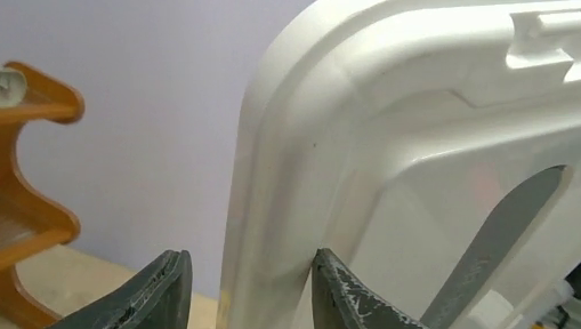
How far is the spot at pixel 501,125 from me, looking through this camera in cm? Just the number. 13.5
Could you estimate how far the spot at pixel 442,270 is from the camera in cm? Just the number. 17.5
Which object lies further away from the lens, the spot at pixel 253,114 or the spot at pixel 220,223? spot at pixel 220,223
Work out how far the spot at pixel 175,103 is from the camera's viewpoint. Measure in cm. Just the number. 76.3
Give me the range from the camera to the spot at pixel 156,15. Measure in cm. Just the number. 72.4
